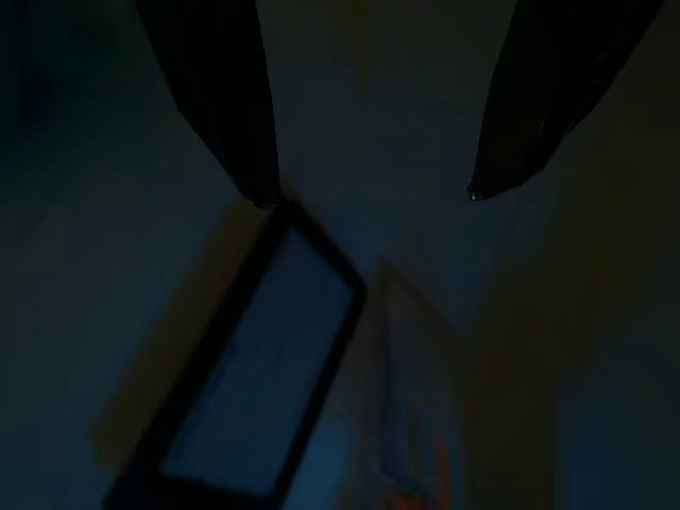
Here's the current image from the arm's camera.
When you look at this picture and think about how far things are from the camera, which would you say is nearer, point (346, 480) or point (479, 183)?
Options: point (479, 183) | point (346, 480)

point (479, 183)

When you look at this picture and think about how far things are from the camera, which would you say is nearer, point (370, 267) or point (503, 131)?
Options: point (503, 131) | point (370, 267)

point (503, 131)

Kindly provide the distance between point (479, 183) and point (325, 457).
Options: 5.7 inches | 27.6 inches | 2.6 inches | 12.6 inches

5.7 inches

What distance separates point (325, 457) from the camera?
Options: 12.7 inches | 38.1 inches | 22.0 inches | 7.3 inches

7.3 inches

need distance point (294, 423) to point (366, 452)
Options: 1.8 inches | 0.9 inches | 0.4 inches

1.8 inches

